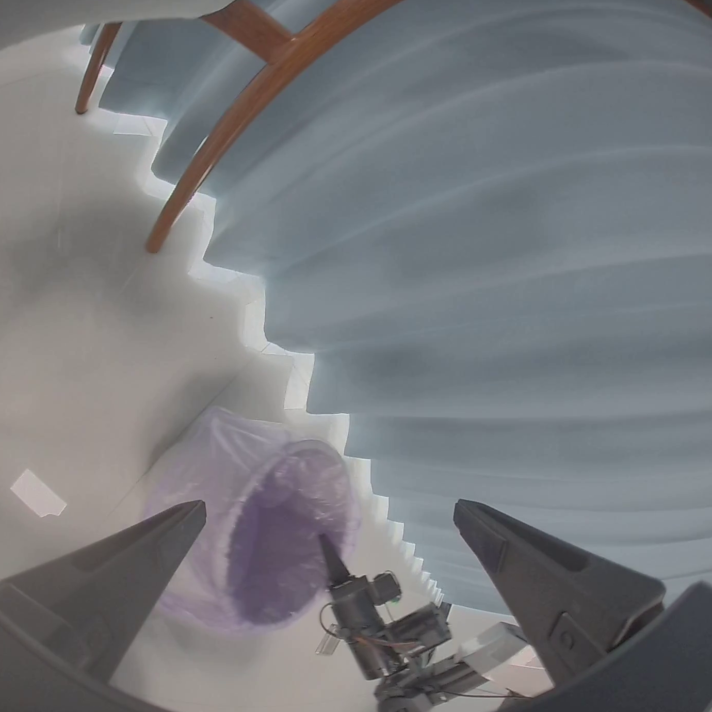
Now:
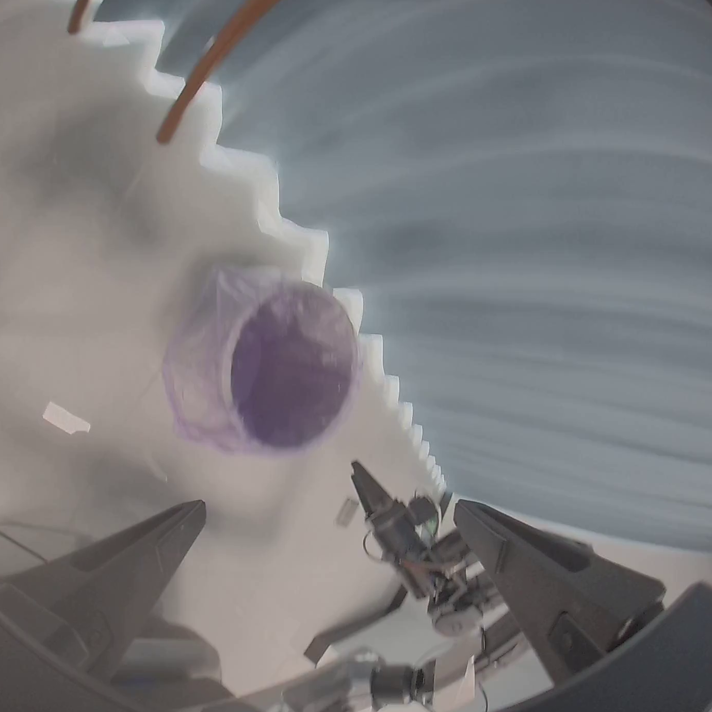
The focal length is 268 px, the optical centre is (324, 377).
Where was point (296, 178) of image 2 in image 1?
[285, 298]
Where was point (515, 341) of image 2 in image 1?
[508, 464]
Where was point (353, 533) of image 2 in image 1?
[336, 659]
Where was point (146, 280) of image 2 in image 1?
[121, 392]
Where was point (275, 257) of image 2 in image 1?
[258, 376]
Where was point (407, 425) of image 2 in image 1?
[397, 541]
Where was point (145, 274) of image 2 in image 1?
[120, 386]
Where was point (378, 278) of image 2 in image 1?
[364, 404]
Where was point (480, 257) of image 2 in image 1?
[470, 385]
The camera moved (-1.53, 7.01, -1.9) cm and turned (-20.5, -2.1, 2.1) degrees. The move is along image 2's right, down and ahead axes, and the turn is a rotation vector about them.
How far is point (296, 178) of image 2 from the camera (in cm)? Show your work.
Match in image 1: (285, 298)
Lens distortion: too large to triangulate
Depth by eye ≈ 47.6 cm
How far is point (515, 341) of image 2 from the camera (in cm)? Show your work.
Match in image 1: (508, 464)
Lens distortion: too large to triangulate
Depth by eye ≈ 50.6 cm
